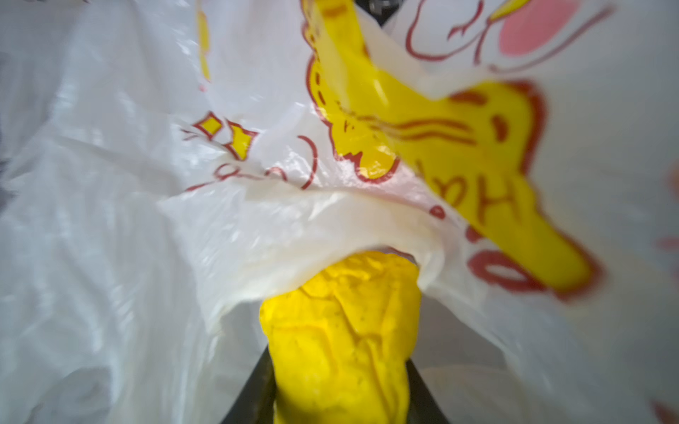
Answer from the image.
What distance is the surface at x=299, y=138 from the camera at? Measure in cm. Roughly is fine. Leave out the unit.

9

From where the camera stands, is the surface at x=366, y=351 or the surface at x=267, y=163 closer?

surface at x=366, y=351

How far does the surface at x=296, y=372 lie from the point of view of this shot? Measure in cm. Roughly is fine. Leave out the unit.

7

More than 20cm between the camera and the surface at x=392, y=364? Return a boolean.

false

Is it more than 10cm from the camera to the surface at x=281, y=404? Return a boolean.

false

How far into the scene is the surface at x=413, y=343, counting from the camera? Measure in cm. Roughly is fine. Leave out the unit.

7

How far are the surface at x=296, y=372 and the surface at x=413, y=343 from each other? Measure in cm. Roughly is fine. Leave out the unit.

4

